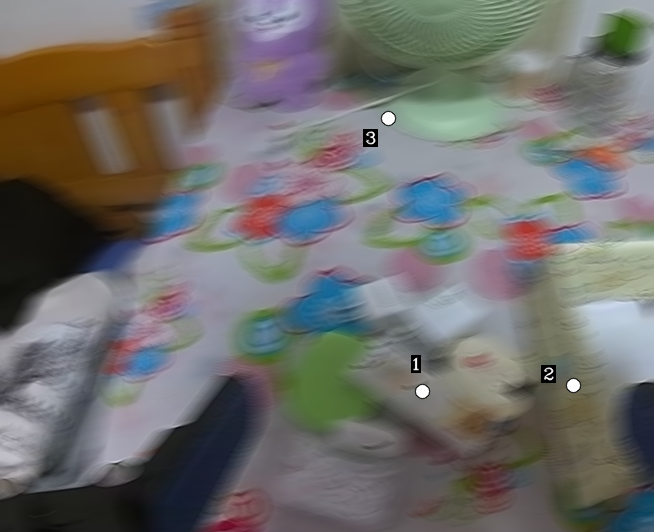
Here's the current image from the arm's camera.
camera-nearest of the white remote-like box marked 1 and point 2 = point 2
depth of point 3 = 0.612 m
